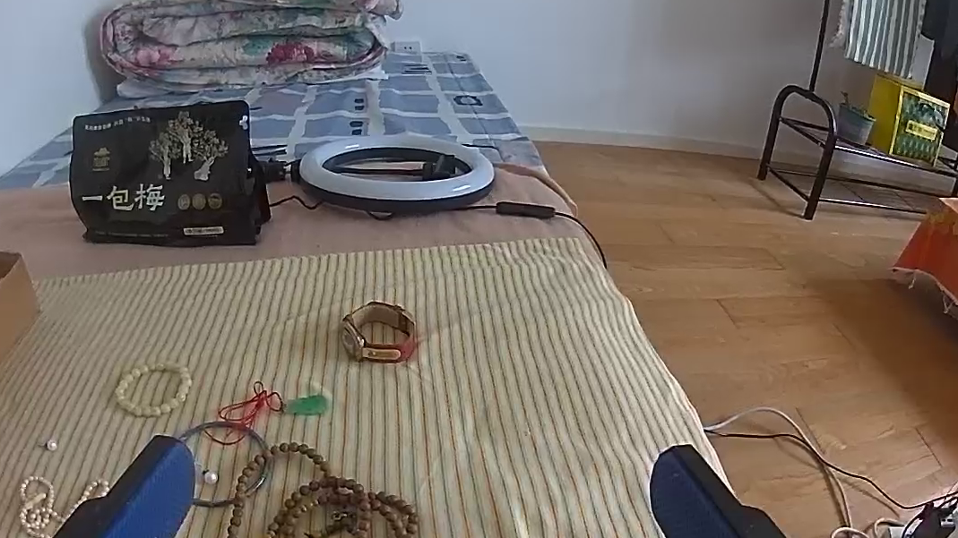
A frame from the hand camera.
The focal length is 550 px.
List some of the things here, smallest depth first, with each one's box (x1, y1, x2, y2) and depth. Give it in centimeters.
wristwatch: [341, 301, 417, 363], 42.0 cm
black snack bag: [70, 100, 270, 245], 55.6 cm
white ring light: [298, 134, 495, 213], 61.9 cm

